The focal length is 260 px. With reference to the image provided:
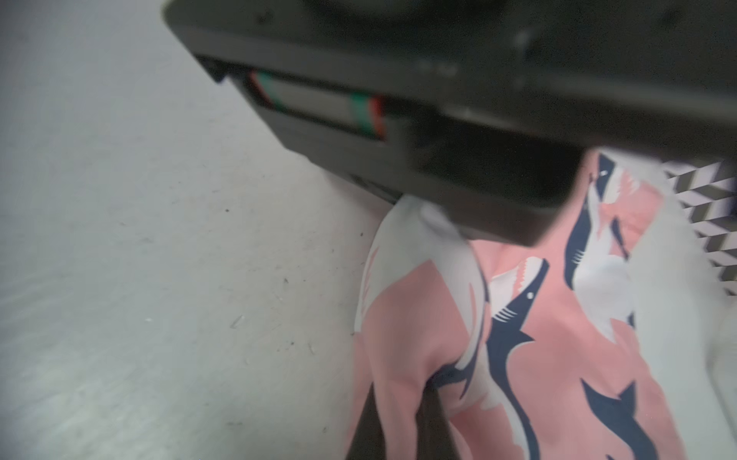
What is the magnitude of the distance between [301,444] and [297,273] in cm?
6.2

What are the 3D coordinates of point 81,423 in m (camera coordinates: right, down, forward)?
(-0.086, 0.053, 0.077)

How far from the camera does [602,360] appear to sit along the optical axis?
0.157 meters

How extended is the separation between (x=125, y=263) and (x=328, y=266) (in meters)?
0.072

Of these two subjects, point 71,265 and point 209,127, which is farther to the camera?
point 209,127

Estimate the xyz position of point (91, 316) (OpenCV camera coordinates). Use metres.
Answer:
(-0.089, 0.024, 0.082)

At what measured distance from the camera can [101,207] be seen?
88mm

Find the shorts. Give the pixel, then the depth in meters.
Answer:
[559,358], 0.146 meters

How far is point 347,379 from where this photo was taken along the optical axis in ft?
0.369

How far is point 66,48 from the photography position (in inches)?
3.60

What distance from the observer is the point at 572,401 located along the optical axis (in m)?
0.139

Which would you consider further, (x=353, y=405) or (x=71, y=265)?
(x=353, y=405)

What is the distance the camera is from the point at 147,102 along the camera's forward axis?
3.92 inches

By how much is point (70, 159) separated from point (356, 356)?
0.407 ft

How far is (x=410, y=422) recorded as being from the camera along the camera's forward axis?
0.219ft

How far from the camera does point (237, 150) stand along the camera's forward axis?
0.111 meters

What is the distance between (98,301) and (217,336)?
37 millimetres
